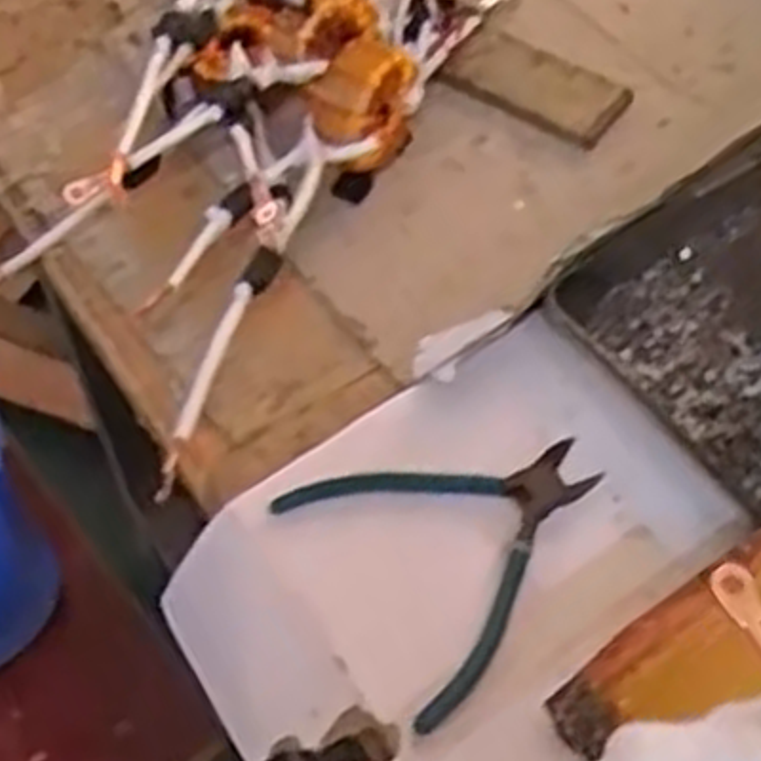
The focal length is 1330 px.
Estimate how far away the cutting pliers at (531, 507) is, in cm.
60.0
